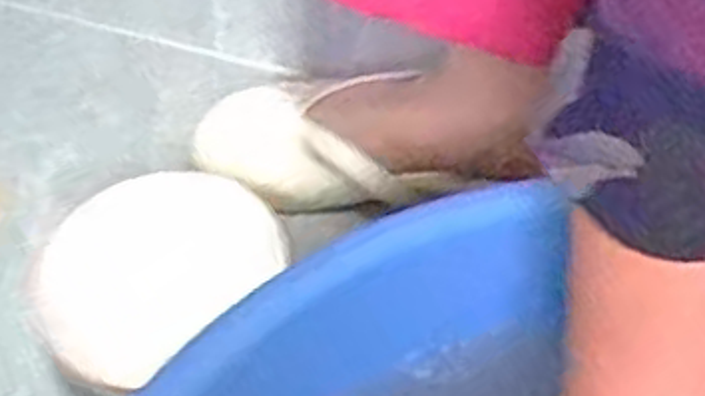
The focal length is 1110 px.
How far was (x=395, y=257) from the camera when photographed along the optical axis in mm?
485

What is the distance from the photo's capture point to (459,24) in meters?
0.560

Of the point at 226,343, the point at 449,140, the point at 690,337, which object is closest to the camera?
the point at 690,337

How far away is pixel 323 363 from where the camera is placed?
49.8 cm

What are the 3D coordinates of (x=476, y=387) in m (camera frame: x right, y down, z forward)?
(0.060, 0.091, 0.534)

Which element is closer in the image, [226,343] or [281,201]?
[226,343]

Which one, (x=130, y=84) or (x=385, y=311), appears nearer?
(x=385, y=311)

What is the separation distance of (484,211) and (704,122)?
199 mm

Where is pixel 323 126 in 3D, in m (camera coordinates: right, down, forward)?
(-0.017, -0.043, 0.668)

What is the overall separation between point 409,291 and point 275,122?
8.46 inches

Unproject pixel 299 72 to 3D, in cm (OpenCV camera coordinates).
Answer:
(-3.5, -8.4, 74.9)

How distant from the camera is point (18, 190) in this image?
0.716 meters

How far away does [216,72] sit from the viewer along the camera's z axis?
751 millimetres

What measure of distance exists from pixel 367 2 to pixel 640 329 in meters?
0.254

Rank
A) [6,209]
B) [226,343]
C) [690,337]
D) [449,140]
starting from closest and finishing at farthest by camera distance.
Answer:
[690,337], [226,343], [449,140], [6,209]

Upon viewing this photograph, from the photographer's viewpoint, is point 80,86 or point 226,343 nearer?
point 226,343

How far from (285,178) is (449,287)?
7.24 inches

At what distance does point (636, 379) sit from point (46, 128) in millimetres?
486

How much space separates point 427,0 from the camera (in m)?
0.550

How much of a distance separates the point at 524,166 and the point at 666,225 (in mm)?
327

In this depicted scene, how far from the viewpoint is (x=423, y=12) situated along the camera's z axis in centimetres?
55.5

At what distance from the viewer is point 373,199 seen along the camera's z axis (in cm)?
68.2

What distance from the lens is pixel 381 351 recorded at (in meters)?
0.511
